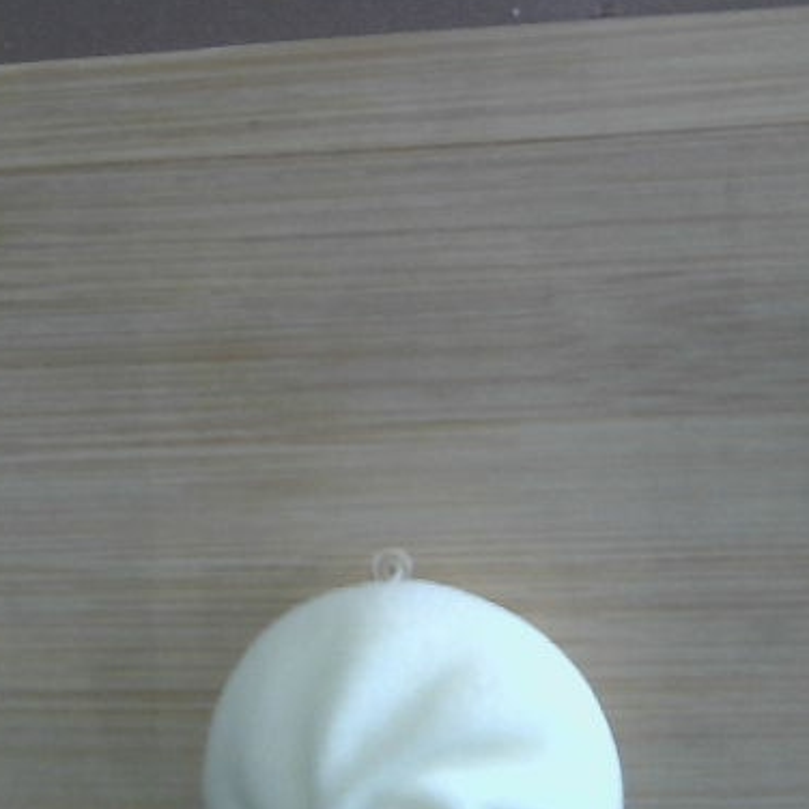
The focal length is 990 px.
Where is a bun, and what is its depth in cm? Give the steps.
Location: (412, 713)
Edges: (218, 703), (599, 703)
Apparent size = 599 - 218 = 381 px
Physical size ≈ 5.3 cm
Distance = focal length · physical size / apparent size = 990 · 5.3 / 381 = 13.8 cm
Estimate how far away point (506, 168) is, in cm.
16.3
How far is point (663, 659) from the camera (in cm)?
15.5
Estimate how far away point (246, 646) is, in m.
0.161
